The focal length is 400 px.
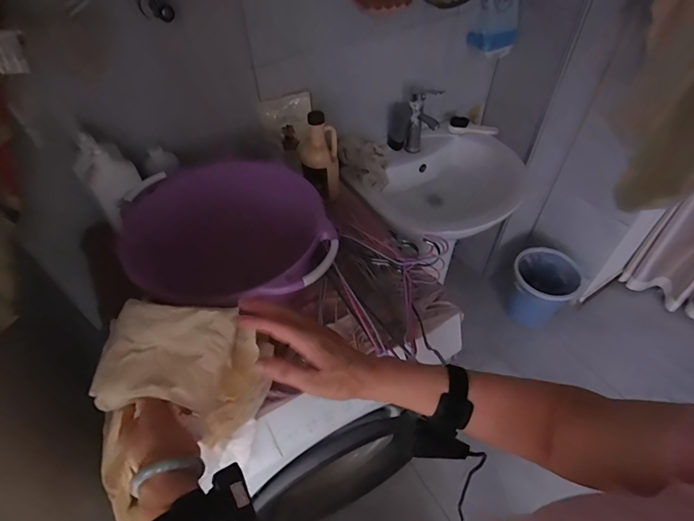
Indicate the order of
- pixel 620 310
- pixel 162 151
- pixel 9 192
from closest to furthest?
pixel 9 192 < pixel 162 151 < pixel 620 310

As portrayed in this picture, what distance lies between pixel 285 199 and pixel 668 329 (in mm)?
1837

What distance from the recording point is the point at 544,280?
1.566 meters

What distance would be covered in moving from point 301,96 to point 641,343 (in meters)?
1.744

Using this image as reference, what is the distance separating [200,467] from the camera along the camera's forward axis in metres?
0.427

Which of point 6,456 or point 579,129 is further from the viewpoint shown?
point 579,129

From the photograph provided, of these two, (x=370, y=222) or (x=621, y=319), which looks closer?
(x=370, y=222)

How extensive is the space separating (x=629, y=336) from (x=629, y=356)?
8.8 cm

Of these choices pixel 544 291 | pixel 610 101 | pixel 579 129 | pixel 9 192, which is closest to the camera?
pixel 9 192

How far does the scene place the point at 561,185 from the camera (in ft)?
5.162

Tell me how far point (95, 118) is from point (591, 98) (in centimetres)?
131.0

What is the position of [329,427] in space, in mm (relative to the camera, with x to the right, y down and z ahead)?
(-31, 294, 703)

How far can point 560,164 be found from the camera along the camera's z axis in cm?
150.2

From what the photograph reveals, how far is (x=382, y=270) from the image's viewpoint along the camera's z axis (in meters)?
0.796

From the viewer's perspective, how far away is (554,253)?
1628 mm

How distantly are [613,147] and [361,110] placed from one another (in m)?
0.889

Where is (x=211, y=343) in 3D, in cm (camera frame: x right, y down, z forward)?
(-17.3, 10.6, 50.7)

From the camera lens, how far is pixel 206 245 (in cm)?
79.6

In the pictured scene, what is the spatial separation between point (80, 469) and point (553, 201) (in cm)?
173.1

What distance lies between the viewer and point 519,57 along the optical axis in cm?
116.9

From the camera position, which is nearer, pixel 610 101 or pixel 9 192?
pixel 9 192

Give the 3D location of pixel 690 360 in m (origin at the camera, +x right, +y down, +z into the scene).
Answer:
(1.473, 0.429, 1.704)

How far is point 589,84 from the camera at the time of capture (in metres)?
1.149
